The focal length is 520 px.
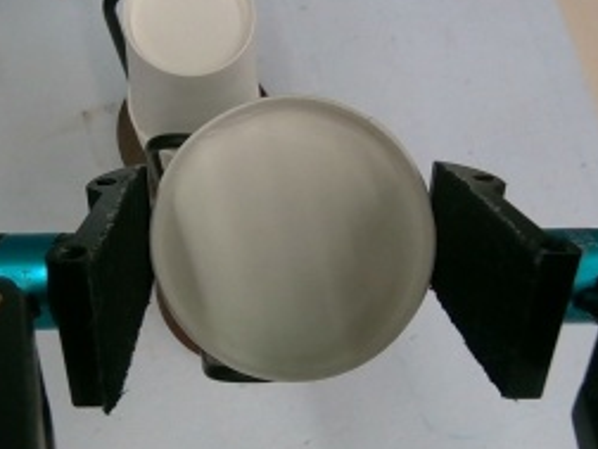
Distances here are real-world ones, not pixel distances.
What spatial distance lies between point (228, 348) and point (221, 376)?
0.129m

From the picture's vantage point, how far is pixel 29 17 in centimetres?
34.2

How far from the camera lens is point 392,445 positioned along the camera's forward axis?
13.65 inches

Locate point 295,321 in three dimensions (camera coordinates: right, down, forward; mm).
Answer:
(-1, 19, 103)

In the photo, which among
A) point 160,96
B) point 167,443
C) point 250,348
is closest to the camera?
point 250,348

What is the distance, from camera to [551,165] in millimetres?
397

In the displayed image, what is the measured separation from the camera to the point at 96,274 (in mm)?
75

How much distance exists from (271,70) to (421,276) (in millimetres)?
296

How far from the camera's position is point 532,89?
0.404m

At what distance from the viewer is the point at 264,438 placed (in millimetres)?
331

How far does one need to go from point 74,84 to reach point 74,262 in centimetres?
31.3

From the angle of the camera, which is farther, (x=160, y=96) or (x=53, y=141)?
(x=53, y=141)

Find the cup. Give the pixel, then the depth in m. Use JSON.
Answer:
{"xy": [293, 236], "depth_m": 0.105}

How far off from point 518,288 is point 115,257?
0.212 feet

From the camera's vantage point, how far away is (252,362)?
101 mm

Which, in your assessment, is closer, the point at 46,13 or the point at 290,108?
the point at 290,108

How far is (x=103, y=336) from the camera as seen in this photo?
0.257 feet

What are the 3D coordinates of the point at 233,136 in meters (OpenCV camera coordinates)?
(-0.013, -0.018, 0.103)
